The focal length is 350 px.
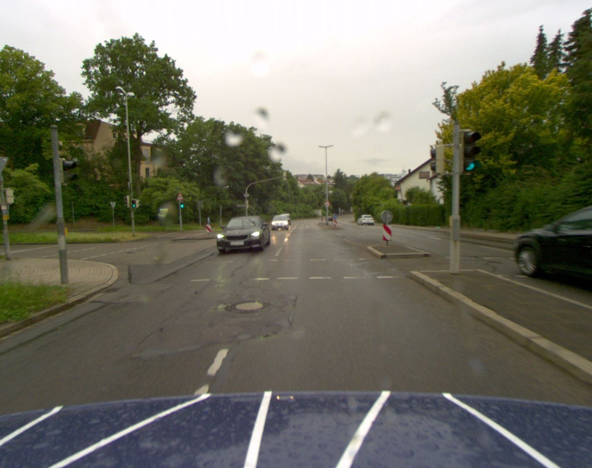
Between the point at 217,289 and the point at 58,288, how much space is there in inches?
151

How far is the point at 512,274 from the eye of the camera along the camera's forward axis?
29.1 feet

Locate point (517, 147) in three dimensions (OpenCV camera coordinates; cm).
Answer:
(1495, -596, 2488)

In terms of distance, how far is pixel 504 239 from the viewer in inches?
757

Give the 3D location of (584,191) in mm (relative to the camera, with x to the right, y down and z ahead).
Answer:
(12540, -1880, 16291)

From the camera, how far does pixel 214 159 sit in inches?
2125

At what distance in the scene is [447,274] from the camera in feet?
28.7

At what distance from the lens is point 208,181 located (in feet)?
173

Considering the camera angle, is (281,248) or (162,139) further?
(162,139)

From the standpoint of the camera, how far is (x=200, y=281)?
8835 millimetres

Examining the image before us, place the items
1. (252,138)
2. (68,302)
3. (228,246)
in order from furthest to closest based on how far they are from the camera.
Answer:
(252,138) → (228,246) → (68,302)

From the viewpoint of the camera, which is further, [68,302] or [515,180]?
[515,180]

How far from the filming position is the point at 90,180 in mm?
44155

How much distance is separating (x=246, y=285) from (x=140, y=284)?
2.89 m

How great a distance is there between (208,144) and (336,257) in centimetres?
4824

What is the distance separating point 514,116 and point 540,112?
7.05 ft

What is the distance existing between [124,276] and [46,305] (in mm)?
4045

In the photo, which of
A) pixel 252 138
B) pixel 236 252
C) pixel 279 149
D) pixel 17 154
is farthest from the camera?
pixel 279 149

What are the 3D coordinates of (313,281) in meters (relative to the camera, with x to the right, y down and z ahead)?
(0.36, 1.09, 8.27)

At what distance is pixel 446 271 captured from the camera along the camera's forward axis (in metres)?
9.16

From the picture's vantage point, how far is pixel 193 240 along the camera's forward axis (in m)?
23.3

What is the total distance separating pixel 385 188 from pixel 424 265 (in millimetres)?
56807

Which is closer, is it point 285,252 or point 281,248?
point 285,252
